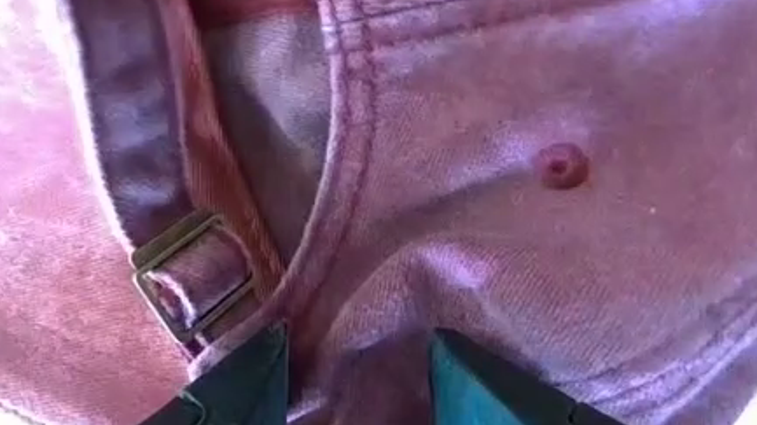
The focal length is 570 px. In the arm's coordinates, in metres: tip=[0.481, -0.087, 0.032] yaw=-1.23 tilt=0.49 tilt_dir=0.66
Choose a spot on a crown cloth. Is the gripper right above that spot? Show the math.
Crown cloth: pixel (359, 420)
Spot straight below the gripper: (375, 354)
Gap right in the picture ~ -0.004 m
Gap up in the picture ~ -0.014 m
Picture right, in the arm's axes = (cos(yaw), sin(yaw)) = (cos(-1.23), sin(-1.23)) = (0.334, -0.942)
Picture up, in the arm's axes = (-sin(yaw), cos(yaw)) = (0.942, 0.334)
Move = gap right * picture right + gap up * picture up = -0.004 * (0.334, -0.942) + (-0.014) * (0.942, 0.334) = (-0.015, -0.001) m
Target = tip + move = (0.481, -0.087) + (-0.015, -0.001) = (0.466, -0.088) m
Distance to move = sqrt((-0.015)**2 + (-0.001)**2) = 0.015 m
Lined up (within 0.02 m)? 0.015 < 0.02, so yes
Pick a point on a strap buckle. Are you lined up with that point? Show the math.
Strap buckle: pixel (193, 275)
Spot straight below the gripper: (375, 354)
Gap right in the picture ~ -0.037 m
Gap up in the picture ~ 0.017 m
Picture right, in the arm's axes = (cos(yaw), sin(yaw)) = (cos(-1.23), sin(-1.23)) = (0.334, -0.942)
Picture up, in the arm's axes = (-sin(yaw), cos(yaw)) = (0.942, 0.334)
Move = gap right * picture right + gap up * picture up = -0.037 * (0.334, -0.942) + 0.017 * (0.942, 0.334) = (0.004, 0.041) m
Target = tip + move = (0.481, -0.087) + (0.004, 0.041) = (0.485, -0.046) m
Distance to move = sqrt(0.004**2 + 0.041**2) = 0.041 m
Lined up (within 0.02 m)? 0.041 >= 0.02, so no
